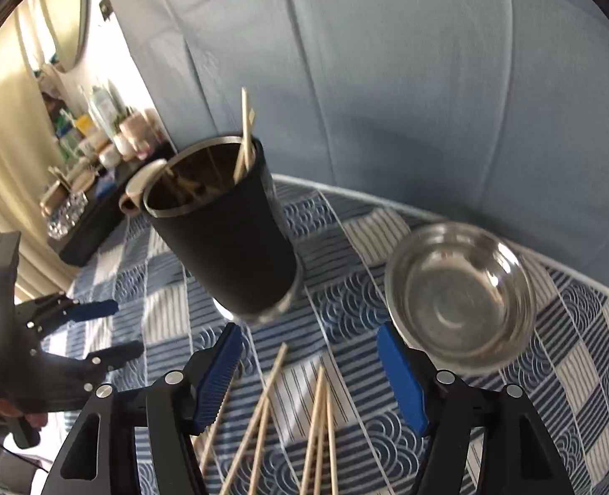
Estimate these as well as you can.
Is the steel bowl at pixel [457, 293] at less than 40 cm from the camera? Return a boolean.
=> true
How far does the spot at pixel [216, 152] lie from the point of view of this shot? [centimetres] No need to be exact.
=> Roughly 22 cm from the viewpoint.
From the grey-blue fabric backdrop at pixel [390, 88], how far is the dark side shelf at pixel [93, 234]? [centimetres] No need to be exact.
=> They're about 56 cm apart.
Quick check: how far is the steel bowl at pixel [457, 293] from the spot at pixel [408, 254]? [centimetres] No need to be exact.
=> Approximately 7 cm.
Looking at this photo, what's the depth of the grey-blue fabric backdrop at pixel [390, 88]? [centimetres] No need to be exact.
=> Its depth is about 21 cm.
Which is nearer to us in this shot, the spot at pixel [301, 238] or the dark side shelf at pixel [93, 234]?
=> The spot at pixel [301, 238] is closest.
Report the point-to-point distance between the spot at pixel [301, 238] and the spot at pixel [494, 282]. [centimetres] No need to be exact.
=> It's about 24 cm.
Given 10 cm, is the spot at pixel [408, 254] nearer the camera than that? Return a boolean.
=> false
